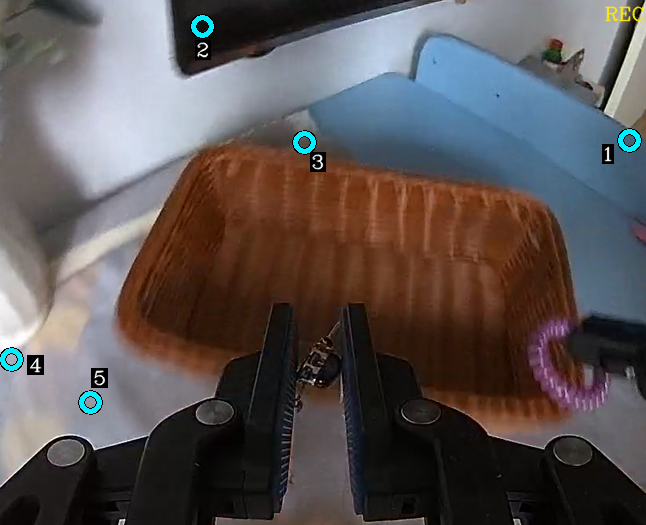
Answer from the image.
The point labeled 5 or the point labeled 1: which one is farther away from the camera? The point labeled 1.
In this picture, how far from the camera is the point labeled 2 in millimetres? 266 mm.
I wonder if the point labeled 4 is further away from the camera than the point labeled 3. No.
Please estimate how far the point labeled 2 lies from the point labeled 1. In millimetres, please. 429 mm.
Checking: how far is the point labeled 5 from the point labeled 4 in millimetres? 75 mm.
